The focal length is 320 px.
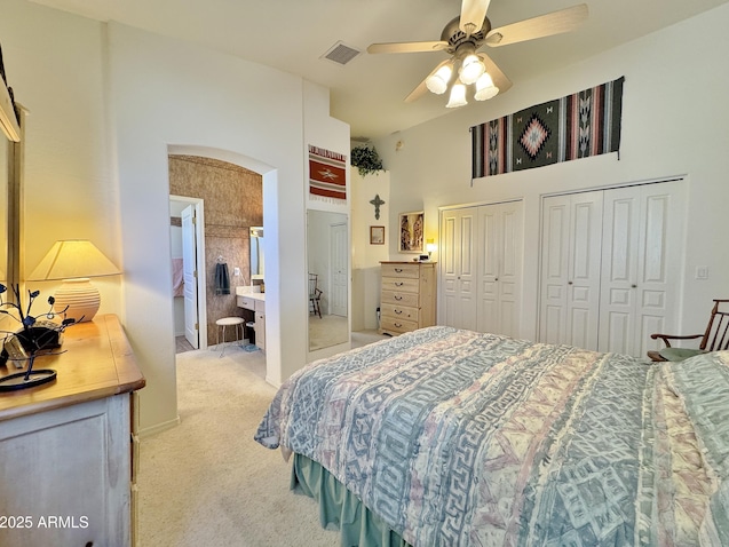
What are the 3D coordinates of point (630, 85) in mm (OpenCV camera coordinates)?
(2495, -1769, 2974)

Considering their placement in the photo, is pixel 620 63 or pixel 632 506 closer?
pixel 632 506

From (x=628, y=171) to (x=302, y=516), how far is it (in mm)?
3872

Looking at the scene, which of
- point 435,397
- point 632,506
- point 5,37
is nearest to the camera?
point 632,506

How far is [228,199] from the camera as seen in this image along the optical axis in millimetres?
4615

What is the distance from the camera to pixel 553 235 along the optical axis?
356 centimetres

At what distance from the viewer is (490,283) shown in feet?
13.5

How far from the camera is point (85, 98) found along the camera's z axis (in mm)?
2226

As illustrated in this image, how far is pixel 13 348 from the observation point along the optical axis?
1208 millimetres

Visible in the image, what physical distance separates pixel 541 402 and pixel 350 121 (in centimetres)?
441

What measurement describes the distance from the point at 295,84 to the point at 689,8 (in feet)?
11.0

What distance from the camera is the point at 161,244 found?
2.47m

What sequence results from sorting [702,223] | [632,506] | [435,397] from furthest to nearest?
[702,223] → [435,397] → [632,506]

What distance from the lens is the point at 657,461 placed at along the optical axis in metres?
0.94

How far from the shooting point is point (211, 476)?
1951 mm

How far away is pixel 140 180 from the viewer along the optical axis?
2.37 meters

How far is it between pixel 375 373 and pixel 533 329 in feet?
9.23

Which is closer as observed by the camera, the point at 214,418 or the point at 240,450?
the point at 240,450

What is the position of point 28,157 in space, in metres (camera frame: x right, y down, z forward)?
(-2.16, -0.75, 2.03)

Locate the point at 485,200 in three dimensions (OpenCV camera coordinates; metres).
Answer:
(1.56, -0.94, 4.08)

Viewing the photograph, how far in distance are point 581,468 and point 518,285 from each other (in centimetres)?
317

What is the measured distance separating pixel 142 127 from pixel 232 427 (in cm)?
240

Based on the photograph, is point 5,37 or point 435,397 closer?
point 435,397
